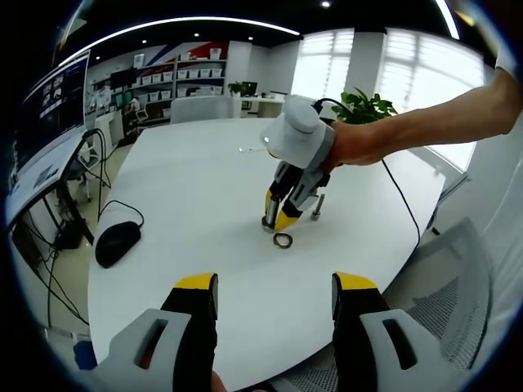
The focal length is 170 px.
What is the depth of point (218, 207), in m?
0.347
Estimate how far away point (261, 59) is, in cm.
381.3
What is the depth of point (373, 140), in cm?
18.2
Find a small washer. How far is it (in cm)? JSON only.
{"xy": [279, 236], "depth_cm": 30.7}
